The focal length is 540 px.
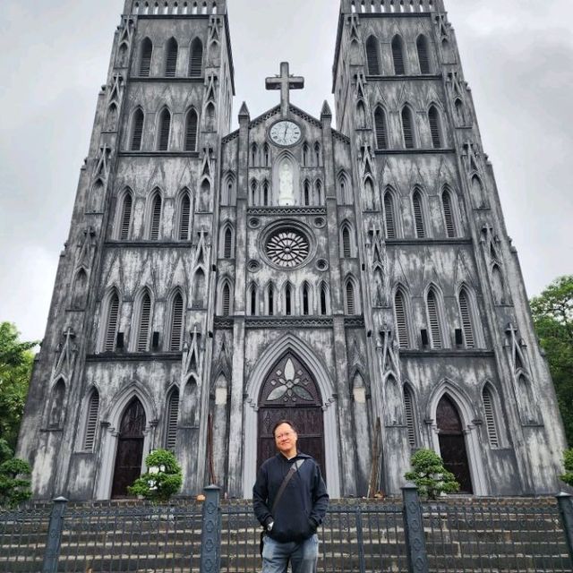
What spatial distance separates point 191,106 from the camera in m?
23.6

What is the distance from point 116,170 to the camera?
72.0 ft

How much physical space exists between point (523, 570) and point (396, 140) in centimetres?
1779

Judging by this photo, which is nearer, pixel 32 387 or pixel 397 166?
pixel 32 387

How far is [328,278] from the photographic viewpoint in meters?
20.4

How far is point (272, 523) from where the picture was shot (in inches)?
188

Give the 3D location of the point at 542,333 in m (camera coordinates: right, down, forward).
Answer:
(12.20, 2.24, 25.70)

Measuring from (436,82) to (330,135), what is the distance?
5.62m

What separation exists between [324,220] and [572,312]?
534 inches

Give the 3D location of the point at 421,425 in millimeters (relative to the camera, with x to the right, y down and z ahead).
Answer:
(4441, 4589, 17750)

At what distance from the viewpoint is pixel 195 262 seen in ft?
63.2

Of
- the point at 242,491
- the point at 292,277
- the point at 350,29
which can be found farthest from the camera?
the point at 350,29

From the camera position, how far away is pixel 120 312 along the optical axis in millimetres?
19141

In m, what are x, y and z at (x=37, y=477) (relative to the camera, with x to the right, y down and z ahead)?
(-7.38, 5.65, 15.93)

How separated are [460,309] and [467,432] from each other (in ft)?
14.4

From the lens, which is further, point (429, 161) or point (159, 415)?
point (429, 161)

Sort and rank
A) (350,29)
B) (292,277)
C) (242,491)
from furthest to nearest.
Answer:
(350,29)
(292,277)
(242,491)

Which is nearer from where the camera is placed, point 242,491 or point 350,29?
point 242,491

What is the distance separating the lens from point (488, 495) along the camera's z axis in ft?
54.6

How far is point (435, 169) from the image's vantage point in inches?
875

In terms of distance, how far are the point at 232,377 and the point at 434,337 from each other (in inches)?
287

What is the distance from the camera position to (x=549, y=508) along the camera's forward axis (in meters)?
8.20

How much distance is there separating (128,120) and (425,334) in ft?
50.1
